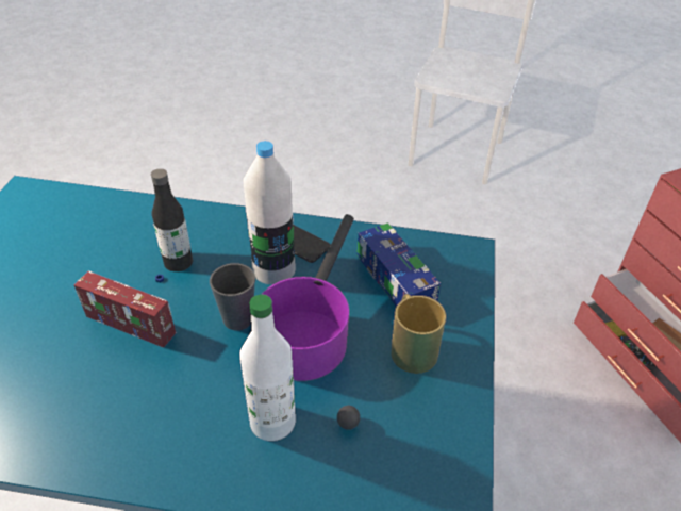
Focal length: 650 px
Prompt: From where this photo was taken, how far away is the bottle at column 169, row 225?
Response: ~1.27 m

Prompt: Camera distance of point column 632, row 278?
Response: ~2.44 m

Prompt: Give me the range from the camera to the pot at column 313, row 315.
Response: ~1.27 m

Prompt: What's the distance to the box at column 126, row 309 from the camera position?
Response: ~1.18 m

